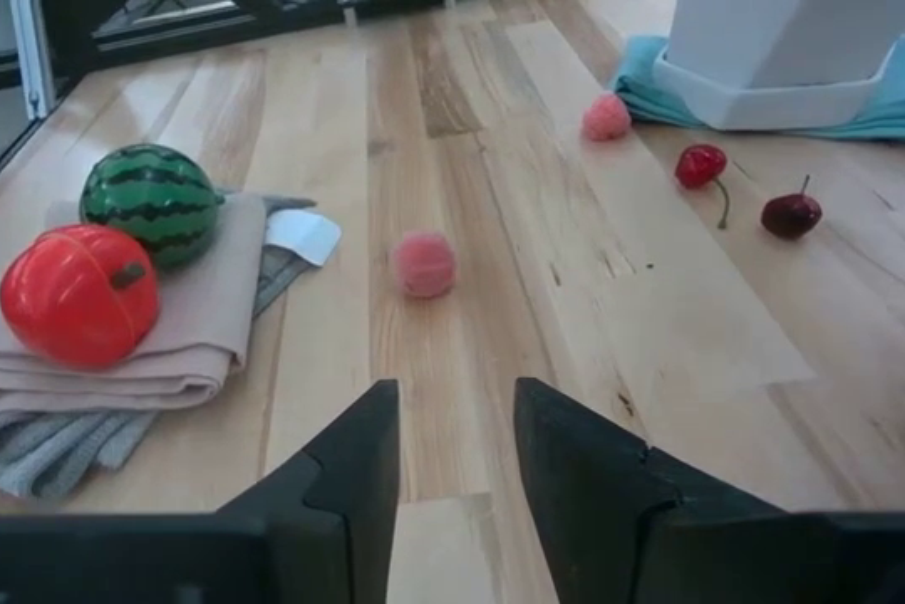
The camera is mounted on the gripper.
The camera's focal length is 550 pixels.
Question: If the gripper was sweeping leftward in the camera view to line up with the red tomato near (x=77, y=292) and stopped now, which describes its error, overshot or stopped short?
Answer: stopped short

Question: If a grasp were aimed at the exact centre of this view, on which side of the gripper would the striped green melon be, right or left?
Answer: left

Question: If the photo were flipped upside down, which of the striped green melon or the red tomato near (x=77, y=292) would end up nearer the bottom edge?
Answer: the striped green melon

